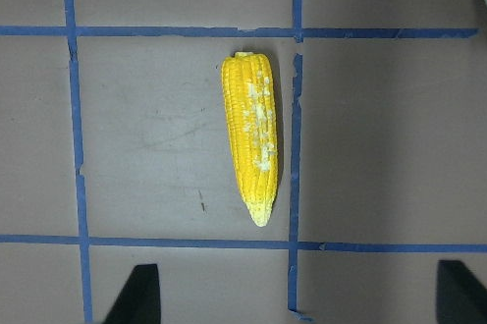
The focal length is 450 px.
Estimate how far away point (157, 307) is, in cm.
14.4
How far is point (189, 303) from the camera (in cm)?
53.7
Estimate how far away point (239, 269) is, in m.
0.527
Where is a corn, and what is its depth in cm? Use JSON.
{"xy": [246, 73], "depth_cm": 45.2}
